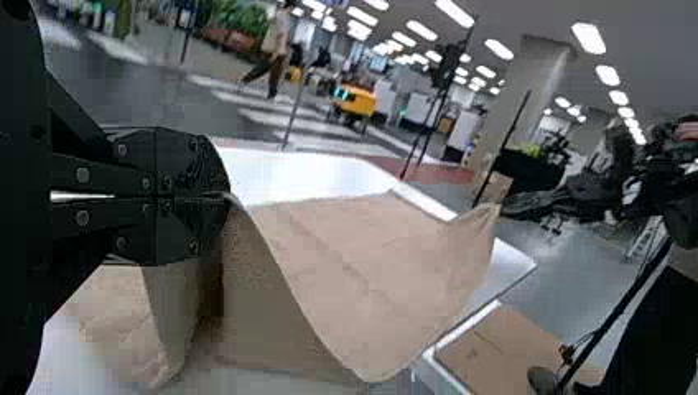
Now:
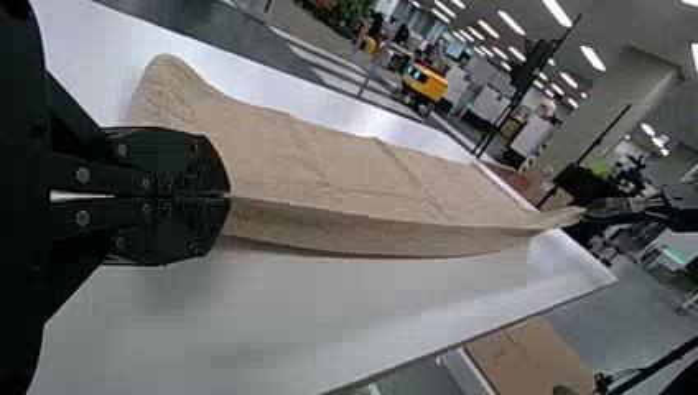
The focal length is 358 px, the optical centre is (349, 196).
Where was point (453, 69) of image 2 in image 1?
[378, 83]
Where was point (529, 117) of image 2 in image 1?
[458, 113]
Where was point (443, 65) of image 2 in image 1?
[369, 80]
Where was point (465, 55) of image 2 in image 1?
[388, 66]
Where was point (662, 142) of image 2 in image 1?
[578, 110]
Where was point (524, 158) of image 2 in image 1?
[462, 152]
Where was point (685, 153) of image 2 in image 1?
[597, 118]
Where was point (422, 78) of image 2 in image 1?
[350, 97]
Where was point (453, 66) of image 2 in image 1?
[378, 80]
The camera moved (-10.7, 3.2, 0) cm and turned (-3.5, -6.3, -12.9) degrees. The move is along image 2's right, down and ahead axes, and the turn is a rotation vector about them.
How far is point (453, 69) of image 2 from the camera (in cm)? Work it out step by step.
In image 1: (378, 83)
Lens distortion: small
Corrected for the turn = (378, 83) rotated by (3.5, 6.3, 12.9) degrees = (447, 70)
Shift in x = 447 - 453 = -6 px, too small to triangulate
Depth ≈ 722.6 cm
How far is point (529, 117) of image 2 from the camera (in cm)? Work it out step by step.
In image 1: (458, 113)
Lens distortion: small
Corrected for the turn = (458, 113) rotated by (3.5, 6.3, 12.9) degrees = (524, 118)
Shift in x = 524 - 529 = -5 px, too small to triangulate
Depth ≈ 656.5 cm
